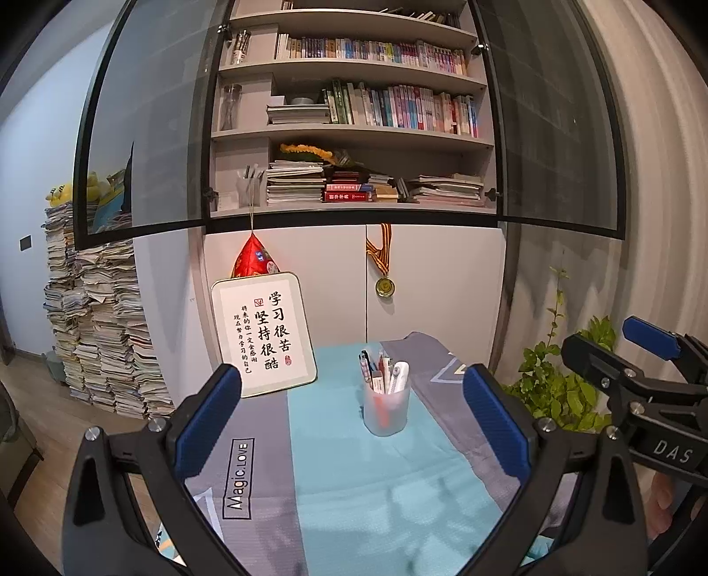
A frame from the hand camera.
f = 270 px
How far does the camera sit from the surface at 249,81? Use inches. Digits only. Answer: 27.6
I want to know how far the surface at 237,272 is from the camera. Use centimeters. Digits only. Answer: 72.1
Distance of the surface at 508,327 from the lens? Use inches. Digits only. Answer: 40.2
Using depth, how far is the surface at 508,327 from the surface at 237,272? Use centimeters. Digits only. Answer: 105.7
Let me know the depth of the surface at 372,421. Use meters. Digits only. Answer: 0.401
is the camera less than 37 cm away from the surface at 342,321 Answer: No
